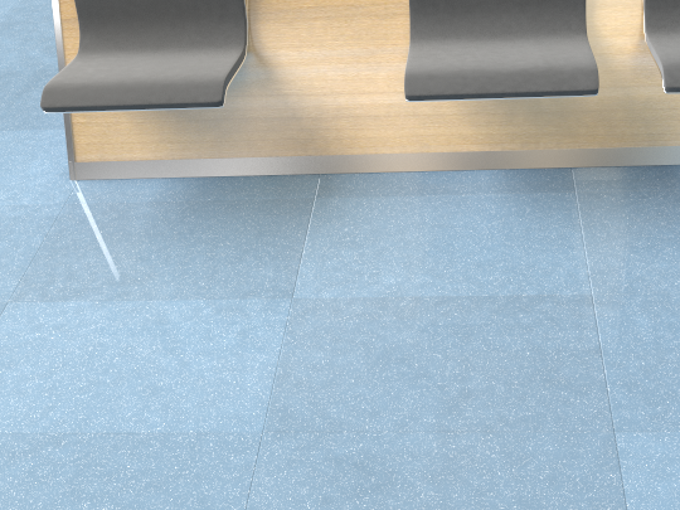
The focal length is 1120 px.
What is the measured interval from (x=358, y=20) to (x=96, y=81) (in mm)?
762

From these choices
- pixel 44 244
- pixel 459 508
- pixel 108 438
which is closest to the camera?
pixel 459 508

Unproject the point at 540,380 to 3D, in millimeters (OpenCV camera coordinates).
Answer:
(443, 278, 2453)

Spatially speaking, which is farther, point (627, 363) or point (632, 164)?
point (632, 164)

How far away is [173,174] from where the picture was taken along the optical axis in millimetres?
3374

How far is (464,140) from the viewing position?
10.7 ft

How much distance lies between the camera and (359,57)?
10.6 ft

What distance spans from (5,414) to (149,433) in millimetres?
350

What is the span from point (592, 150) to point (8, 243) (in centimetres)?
168

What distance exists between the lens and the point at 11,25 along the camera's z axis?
4.58 metres

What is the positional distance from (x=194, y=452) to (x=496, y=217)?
113 centimetres

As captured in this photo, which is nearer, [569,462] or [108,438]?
[569,462]

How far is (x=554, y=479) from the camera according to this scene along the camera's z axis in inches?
86.6

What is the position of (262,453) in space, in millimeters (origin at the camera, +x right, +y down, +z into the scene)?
(-161, 415, 2335)

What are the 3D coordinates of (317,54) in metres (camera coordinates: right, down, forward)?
(-0.06, -0.58, 3.24)

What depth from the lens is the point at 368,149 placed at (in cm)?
329

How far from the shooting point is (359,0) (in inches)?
126

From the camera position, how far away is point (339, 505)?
2.19 m

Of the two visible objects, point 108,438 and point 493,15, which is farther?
point 493,15

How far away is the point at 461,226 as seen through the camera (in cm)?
301

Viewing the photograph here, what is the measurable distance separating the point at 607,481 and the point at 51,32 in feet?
10.3

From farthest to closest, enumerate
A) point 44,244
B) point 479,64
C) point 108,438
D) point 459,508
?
point 44,244, point 479,64, point 108,438, point 459,508

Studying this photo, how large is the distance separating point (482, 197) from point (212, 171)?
2.69 ft
